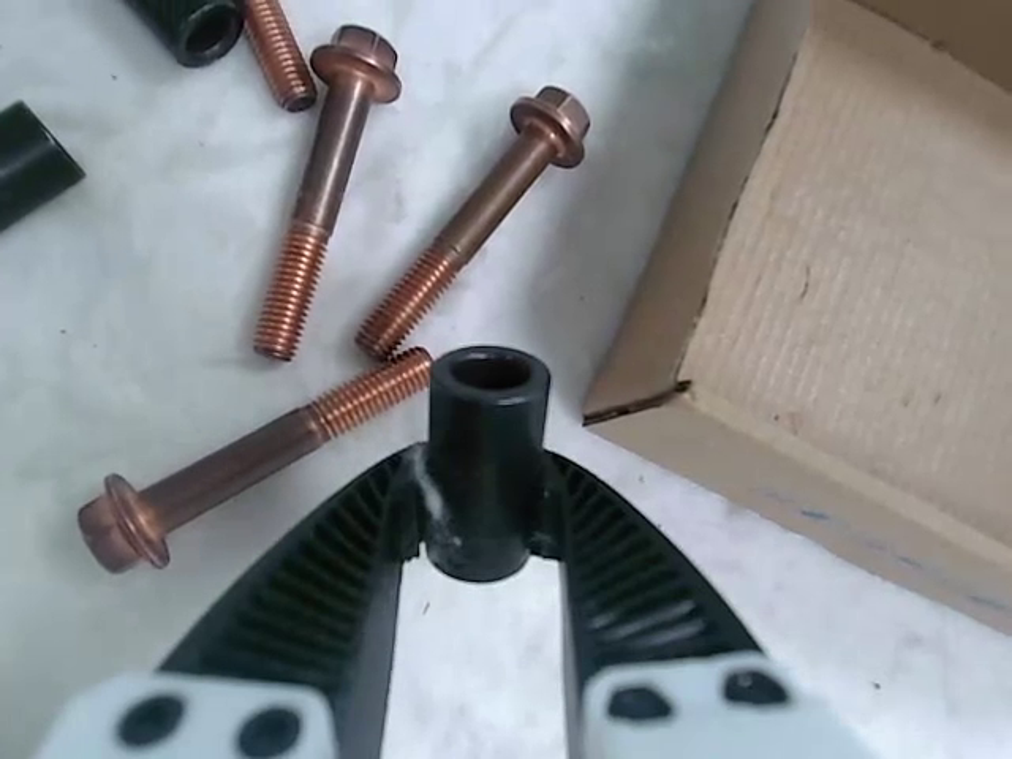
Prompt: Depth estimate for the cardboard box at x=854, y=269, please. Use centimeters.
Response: About 21.6 centimeters

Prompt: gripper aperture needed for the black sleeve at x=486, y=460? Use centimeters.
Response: About 2.2 centimeters

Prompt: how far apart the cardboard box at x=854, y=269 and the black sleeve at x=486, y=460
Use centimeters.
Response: About 15.1 centimeters

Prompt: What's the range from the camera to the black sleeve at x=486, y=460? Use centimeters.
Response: About 11.9 centimeters

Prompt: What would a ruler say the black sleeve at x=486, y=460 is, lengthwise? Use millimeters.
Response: About 43 millimeters

